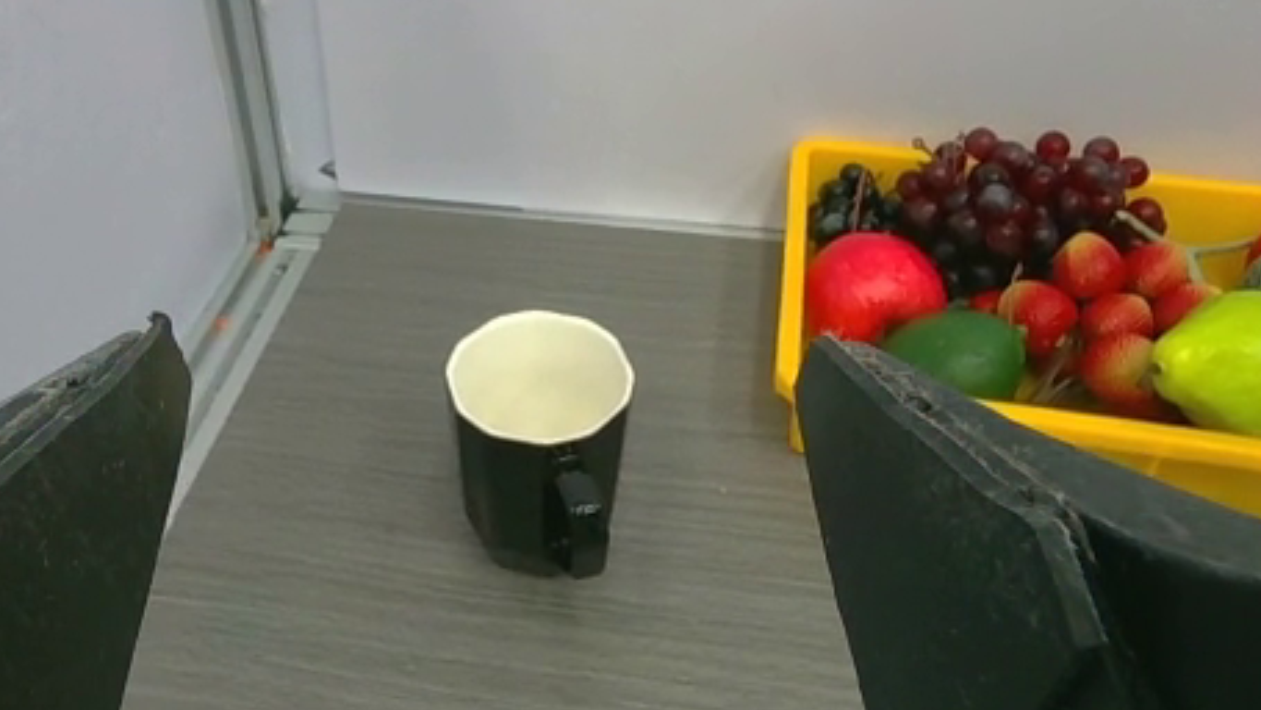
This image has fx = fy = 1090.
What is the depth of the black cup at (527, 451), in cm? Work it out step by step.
True size ≈ 12.0 cm
Endpoints: (510, 566), (549, 314)
Size in the image = √((549 − 510)² + (566 − 314)²) = 255 px
Distance = focal length × true size ÷ size in the image = 1090 × 12.0 ÷ 255 = 51.3 cm
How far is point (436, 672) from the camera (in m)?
0.484
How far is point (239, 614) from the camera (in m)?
0.509
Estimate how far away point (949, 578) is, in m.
0.102
